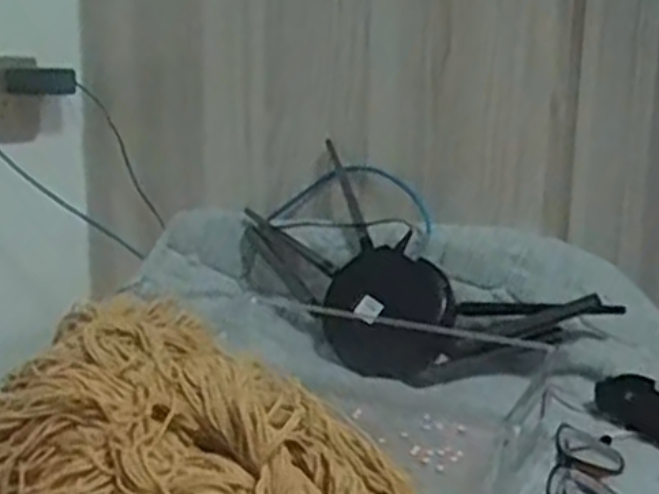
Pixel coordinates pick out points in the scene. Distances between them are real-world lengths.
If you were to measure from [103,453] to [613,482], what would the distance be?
0.33 m

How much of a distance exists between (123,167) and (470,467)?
60.8 centimetres

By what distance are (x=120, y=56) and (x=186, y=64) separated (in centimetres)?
8.7

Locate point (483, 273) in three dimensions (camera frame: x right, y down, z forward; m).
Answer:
(0.134, 0.023, 0.770)

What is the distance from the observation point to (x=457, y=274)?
781mm

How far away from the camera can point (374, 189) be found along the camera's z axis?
86.2 centimetres

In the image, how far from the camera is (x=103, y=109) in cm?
103.9

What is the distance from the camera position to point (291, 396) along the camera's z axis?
483 mm

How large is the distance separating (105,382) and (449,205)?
1.453ft

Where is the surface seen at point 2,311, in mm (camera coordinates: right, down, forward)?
(-384, 76, 1046)

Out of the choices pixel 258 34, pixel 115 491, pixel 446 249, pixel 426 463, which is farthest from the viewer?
pixel 258 34

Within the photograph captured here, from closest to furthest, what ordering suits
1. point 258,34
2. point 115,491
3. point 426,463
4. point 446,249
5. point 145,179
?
point 115,491 < point 426,463 < point 446,249 < point 258,34 < point 145,179

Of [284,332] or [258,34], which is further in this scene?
[258,34]

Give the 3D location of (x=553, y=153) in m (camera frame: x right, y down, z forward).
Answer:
(0.198, -0.083, 0.788)

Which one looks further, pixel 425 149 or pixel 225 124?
pixel 225 124

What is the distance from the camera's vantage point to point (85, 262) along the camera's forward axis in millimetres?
1043

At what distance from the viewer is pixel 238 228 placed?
0.91 m

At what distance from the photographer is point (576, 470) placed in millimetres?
573

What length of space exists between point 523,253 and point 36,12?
627 mm

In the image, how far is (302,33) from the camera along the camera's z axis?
89.2 centimetres

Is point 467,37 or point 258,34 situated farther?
point 258,34

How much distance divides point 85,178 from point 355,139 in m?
0.38

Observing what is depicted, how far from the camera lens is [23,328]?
1059 millimetres
